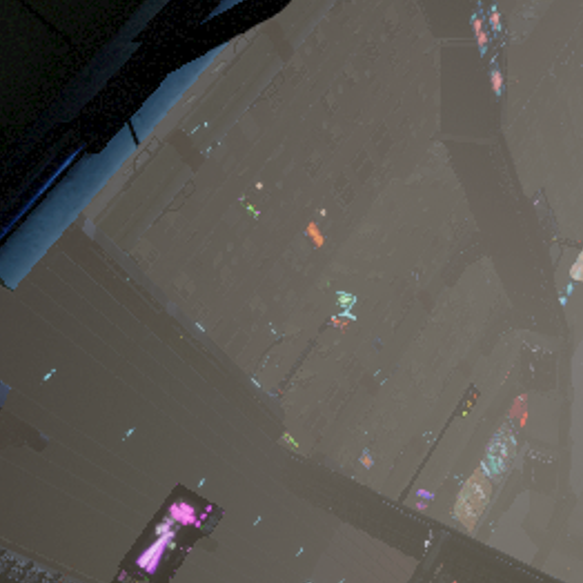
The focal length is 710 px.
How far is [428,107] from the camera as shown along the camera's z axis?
66.8m

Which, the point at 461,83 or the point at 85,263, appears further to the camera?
the point at 461,83

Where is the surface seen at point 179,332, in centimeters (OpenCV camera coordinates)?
(-569, 248, 3969)

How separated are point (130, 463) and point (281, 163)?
83.9 feet

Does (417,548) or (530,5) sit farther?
(530,5)

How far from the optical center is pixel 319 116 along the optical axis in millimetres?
56340

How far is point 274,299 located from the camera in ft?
185

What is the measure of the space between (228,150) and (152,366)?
67.0ft

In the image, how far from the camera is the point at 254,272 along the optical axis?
55.9m

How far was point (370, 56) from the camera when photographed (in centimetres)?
5883

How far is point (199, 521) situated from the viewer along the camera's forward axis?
79.5 ft

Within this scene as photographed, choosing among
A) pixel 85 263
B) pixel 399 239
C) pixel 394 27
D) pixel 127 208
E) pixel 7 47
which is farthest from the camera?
pixel 399 239

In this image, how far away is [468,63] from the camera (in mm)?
51872

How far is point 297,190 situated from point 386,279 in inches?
544

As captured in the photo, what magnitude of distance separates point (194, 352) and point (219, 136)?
41.1 ft

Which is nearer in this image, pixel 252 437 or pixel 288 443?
pixel 252 437

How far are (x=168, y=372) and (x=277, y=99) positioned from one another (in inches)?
985

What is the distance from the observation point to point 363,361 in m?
64.8

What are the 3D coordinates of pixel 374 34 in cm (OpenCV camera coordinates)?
(696, -1916, 5864)

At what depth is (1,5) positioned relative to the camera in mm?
3219

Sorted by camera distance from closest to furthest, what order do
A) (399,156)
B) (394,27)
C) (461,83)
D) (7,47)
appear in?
(7,47) → (461,83) → (394,27) → (399,156)

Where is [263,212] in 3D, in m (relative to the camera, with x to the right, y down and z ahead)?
(-1.57, -5.29, 54.42)

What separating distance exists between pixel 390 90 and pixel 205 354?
1263 inches
